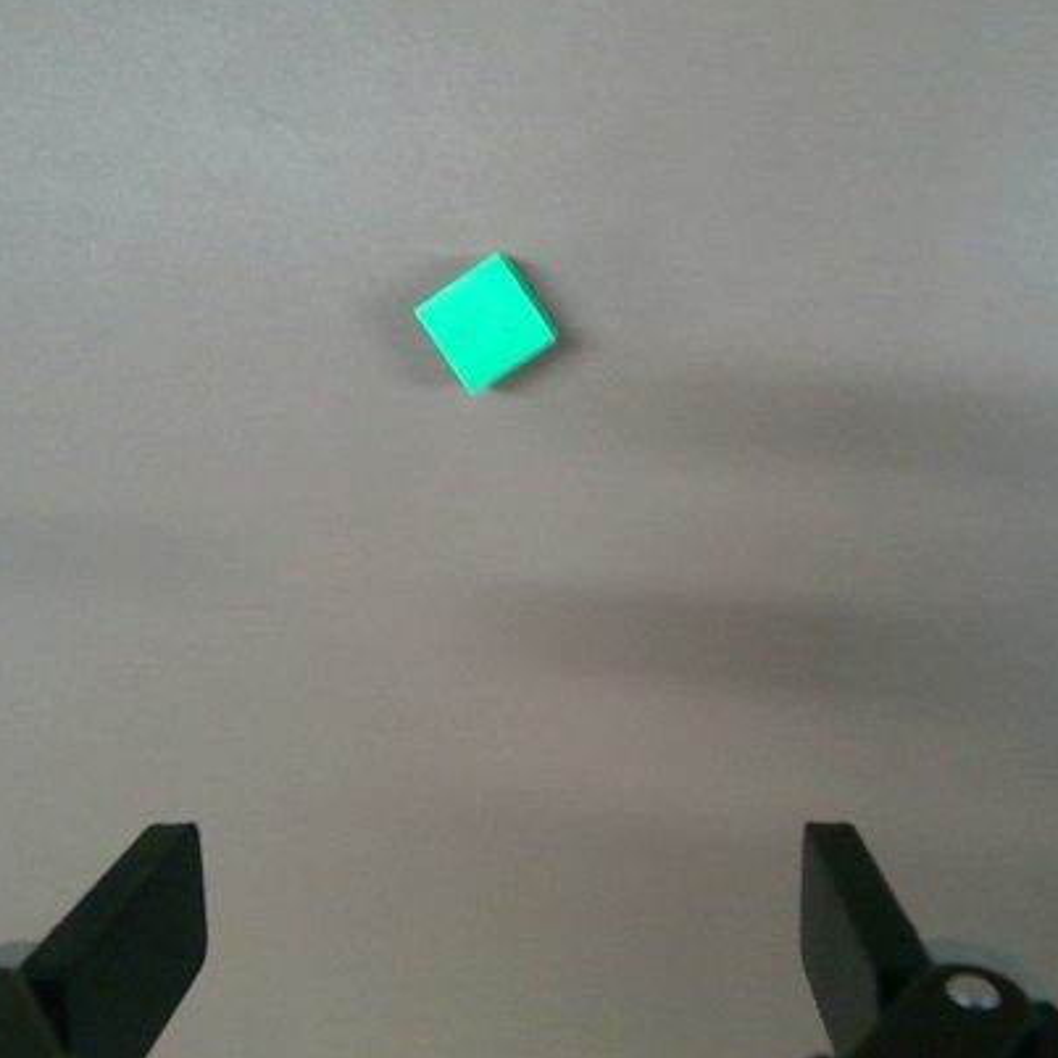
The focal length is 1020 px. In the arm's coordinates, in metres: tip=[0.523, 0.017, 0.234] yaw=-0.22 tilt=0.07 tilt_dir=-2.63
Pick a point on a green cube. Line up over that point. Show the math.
Green cube: at (488, 322)
Going straight down, the gripper lands at: (574, 584)
Offset right in the image ≈ -0.025 m
Offset up in the image ≈ 0.098 m
Image right, in the arm's axes = (cos(yaw), sin(yaw)) = (cos(-0.22), sin(-0.22)) = (0.976, -0.218)
Image up, in the arm's axes = (-sin(yaw), cos(yaw)) = (0.218, 0.976)
Move = offset right · image right + offset up · image up = -0.025 · (0.976, -0.218) + 0.098 · (0.218, 0.976) = (-0.003, 0.101) m
Goal = tip + move = (0.523, 0.017) + (-0.003, 0.101) = (0.520, 0.118) m
Distance to move = √((-0.003)² + 0.101²) = 0.101 m
Lined up already (within 0.02 m)? 0.101 ≥ 0.02, so no
